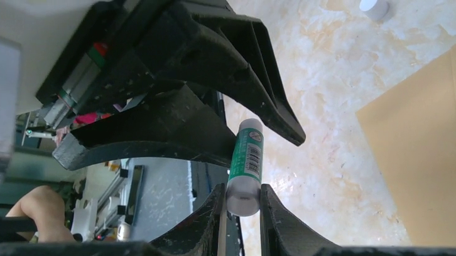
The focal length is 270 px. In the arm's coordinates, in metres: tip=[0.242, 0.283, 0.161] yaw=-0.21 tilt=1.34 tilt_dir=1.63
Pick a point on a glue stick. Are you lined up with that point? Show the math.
Glue stick: at (244, 184)
Spot straight below the gripper: (372, 213)
Gap right in the image: about 0.006 m, ignoring height (the point only appears left of the landing spot because of the viewpoint)
Gap up in the image: about 0.001 m
Image right, in the arm's axes = (cos(yaw), sin(yaw)) = (cos(-0.21), sin(-0.21)) = (0.978, -0.208)
Image up, in the arm's axes = (-sin(yaw), cos(yaw)) = (0.208, 0.978)
Move = gap right * image right + gap up * image up = 0.006 * (0.978, -0.208) + 0.001 * (0.208, 0.978) = (0.006, 0.000) m
Target = tip + move = (0.242, 0.283) + (0.006, 0.000) = (0.248, 0.283) m
Distance to move = sqrt(0.006^2 + 0.000^2) = 0.006 m
Lined up (within 0.02 m)? 0.006 < 0.02, so yes
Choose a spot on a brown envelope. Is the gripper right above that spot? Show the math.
Brown envelope: at (439, 123)
Spot straight below the gripper: (372, 213)
Gap right in the image: about 0.067 m
Gap up in the image: about 0.062 m
Image right, in the arm's axes = (cos(yaw), sin(yaw)) = (cos(-0.21), sin(-0.21)) = (0.978, -0.208)
Image up, in the arm's axes = (-sin(yaw), cos(yaw)) = (0.208, 0.978)
Move = gap right * image right + gap up * image up = 0.067 * (0.978, -0.208) + 0.062 * (0.208, 0.978) = (0.078, 0.047) m
Target = tip + move = (0.242, 0.283) + (0.078, 0.047) = (0.320, 0.330) m
Distance to move = sqrt(0.078^2 + 0.047^2) = 0.091 m
Lined up (within 0.02 m)? 0.091 >= 0.02, so no
